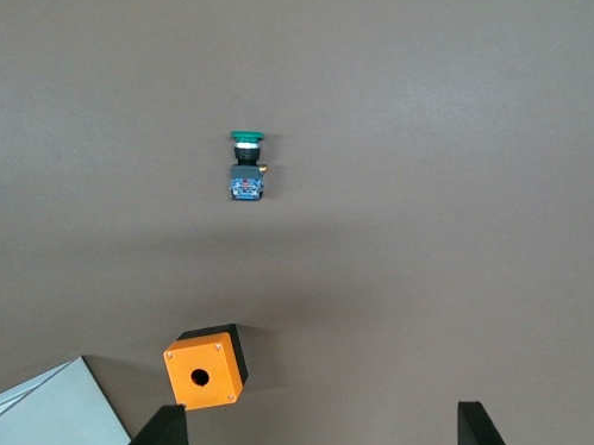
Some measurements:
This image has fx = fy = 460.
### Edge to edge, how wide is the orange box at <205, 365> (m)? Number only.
0.089

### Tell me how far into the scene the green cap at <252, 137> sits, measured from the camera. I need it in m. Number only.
0.527

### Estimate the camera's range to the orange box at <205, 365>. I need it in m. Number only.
0.539

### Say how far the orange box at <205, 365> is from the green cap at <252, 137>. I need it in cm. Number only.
27.2

